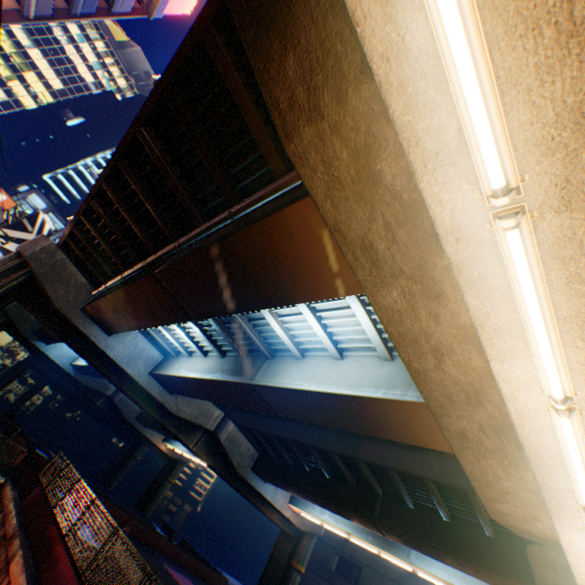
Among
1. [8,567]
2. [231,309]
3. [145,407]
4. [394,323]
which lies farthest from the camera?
[145,407]

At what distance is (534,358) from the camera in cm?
302

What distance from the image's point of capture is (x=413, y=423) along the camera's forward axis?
767 centimetres

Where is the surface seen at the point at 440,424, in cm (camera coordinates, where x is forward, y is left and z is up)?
(567, -286, -256)

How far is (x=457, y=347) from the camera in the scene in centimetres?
425

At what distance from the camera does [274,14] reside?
9.87 ft

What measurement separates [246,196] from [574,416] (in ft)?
23.8

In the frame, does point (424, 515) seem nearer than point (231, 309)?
No

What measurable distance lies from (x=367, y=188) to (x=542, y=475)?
187 inches

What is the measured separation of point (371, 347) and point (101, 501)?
420 inches

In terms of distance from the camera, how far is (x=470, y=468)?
20.2 ft

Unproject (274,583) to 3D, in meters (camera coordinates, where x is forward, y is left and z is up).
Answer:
(24.52, 1.49, -24.40)

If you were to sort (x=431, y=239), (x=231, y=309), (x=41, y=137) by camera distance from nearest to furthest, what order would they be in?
1. (x=431, y=239)
2. (x=231, y=309)
3. (x=41, y=137)

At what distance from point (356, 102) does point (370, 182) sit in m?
0.80

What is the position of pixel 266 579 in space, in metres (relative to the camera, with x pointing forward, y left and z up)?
(25.12, 2.24, -24.61)

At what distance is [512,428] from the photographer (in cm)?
477

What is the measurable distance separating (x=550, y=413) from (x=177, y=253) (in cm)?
1022

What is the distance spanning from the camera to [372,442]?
50.0 ft

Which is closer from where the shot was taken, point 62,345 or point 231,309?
point 231,309

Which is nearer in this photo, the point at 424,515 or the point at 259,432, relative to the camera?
the point at 424,515

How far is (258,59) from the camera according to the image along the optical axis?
3314 millimetres

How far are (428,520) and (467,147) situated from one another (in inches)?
708

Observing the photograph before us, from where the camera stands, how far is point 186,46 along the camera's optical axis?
18.8ft
